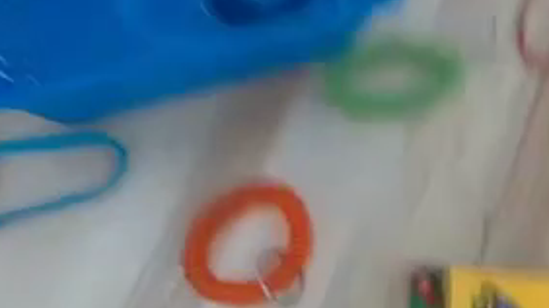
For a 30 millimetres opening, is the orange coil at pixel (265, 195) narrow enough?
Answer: No.
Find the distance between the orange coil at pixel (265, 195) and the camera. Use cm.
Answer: The orange coil at pixel (265, 195) sits about 26.1 centimetres away.
